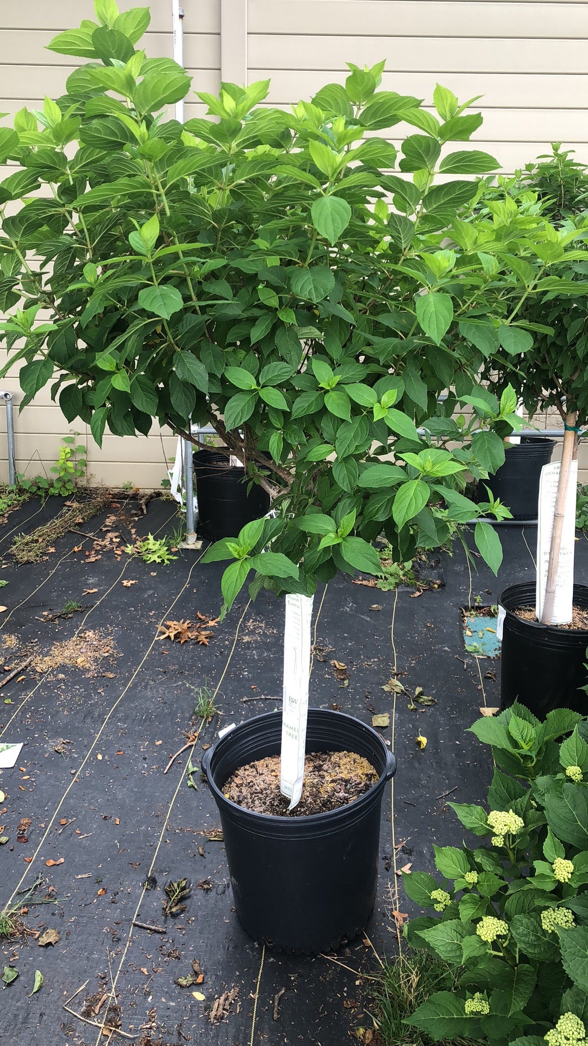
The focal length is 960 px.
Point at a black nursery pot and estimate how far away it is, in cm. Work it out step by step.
Location: (302, 850)
Opposite edges: (308, 710), (308, 951)
Size in pixels = 951 - 710 = 241 px
True size ~ 47.4 cm
Distance from the camera = focal length * true size / size in pixels = 960 * 47.4 / 241 = 188.8 cm
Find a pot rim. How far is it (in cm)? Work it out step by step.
Location: (304, 818)
Opposite edges: (207, 778), (396, 766)
Size in pixels = sqrt((396 - 207)**2 + (778 - 766)**2) = 189 px
True size ~ 37.0 cm
Distance from the camera = focal length * true size / size in pixels = 960 * 37.0 / 189 = 187.9 cm
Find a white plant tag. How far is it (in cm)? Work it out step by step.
Location: (294, 693)
Opposite edges: (290, 809), (298, 595)
Size in pixels = sqrt((298 - 290)**2 + (809 - 595)**2) = 214 px
True size ~ 41.1 cm
Distance from the camera = focal length * true size / size in pixels = 960 * 41.1 / 214 = 184.4 cm
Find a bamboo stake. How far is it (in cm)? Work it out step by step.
Location: (560, 514)
Opposite edges: (545, 622), (573, 411)
Size in pixels = sqrt((573 - 545)**2 + (622 - 411)**2) = 213 px
True size ~ 56.7 cm
Distance from the camera = focal length * true size / size in pixels = 960 * 56.7 / 213 = 255.5 cm
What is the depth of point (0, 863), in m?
2.152
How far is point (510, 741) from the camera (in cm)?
157.1
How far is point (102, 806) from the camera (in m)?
2.326
